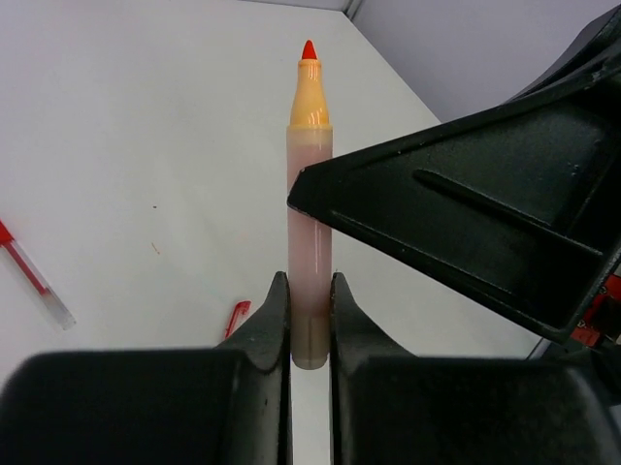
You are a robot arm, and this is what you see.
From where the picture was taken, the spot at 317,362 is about 126 mm away.
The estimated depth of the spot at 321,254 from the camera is 121 mm.
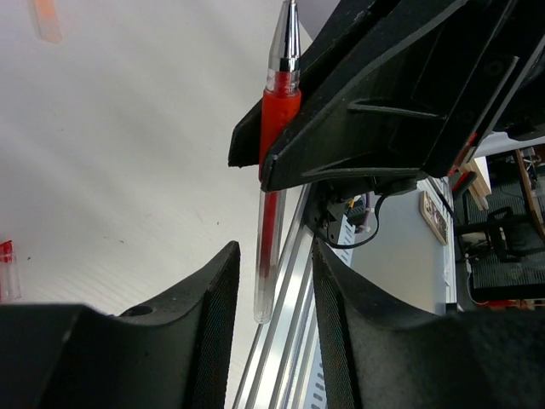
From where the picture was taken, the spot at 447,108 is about 125 mm away.
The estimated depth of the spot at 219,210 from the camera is 337 mm.
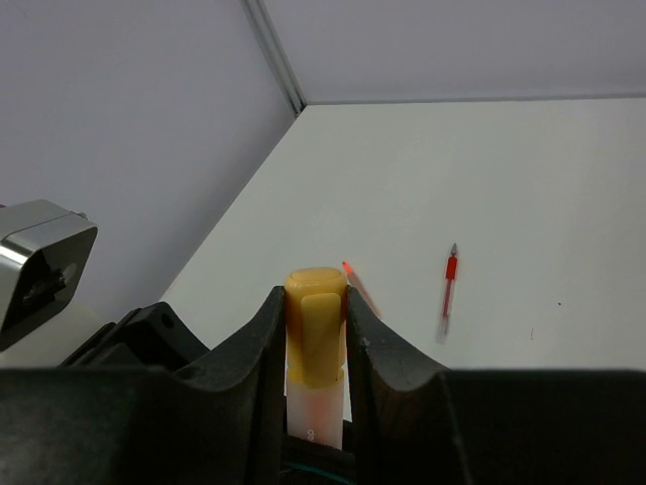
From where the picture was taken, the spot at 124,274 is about 647 mm away.
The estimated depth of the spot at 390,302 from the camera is 482 mm.
